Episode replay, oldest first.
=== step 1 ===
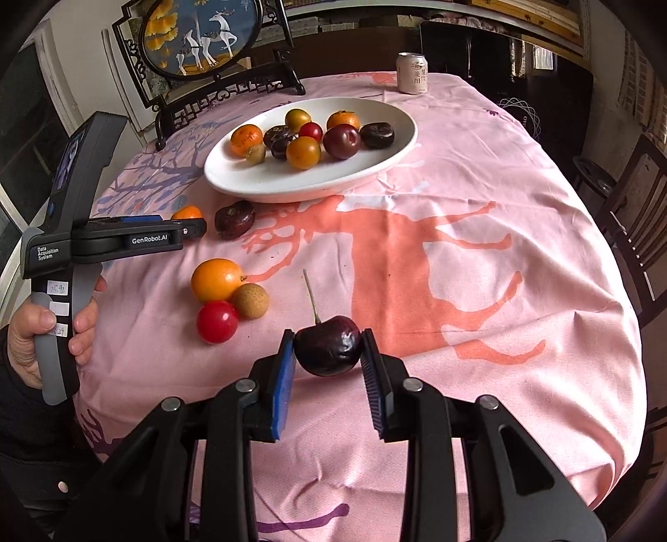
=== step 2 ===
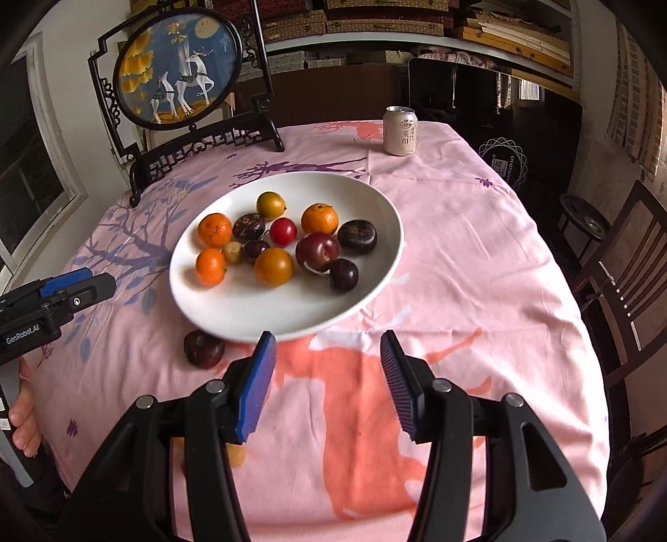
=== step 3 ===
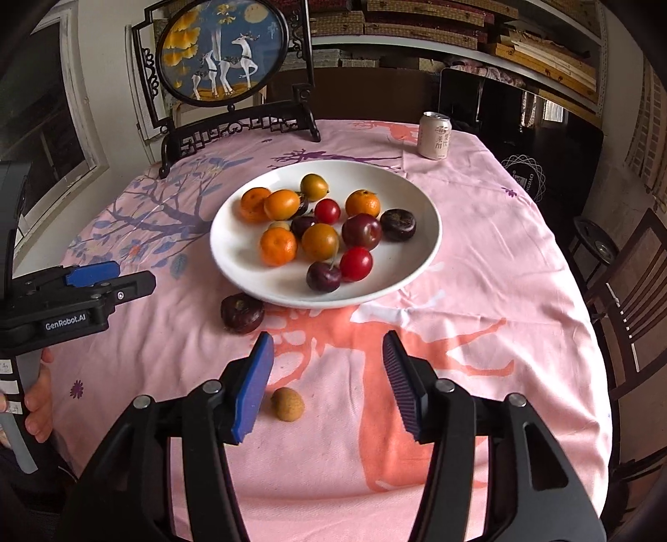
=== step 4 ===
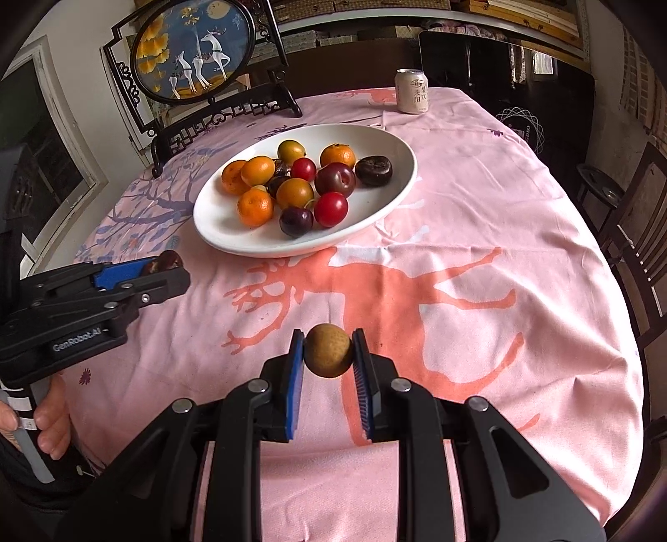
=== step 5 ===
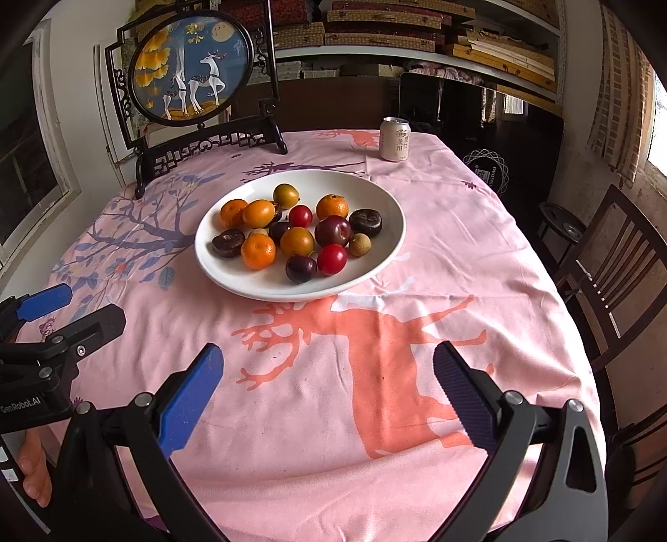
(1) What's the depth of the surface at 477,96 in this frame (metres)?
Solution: 1.782 m
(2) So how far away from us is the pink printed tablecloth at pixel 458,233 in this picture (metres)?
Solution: 0.314 m
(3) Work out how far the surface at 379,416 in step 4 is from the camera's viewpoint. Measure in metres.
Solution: 0.067 m
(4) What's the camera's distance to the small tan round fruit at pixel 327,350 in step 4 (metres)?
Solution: 0.106 m
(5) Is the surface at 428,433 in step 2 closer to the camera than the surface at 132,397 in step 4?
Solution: yes
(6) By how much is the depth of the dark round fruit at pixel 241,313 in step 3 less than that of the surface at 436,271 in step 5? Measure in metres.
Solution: 0.064 m
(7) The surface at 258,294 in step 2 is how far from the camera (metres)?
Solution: 0.244 m
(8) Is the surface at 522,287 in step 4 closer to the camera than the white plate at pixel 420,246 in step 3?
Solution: yes
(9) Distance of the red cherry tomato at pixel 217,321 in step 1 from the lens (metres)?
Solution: 0.152 m
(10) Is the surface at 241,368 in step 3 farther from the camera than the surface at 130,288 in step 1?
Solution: no
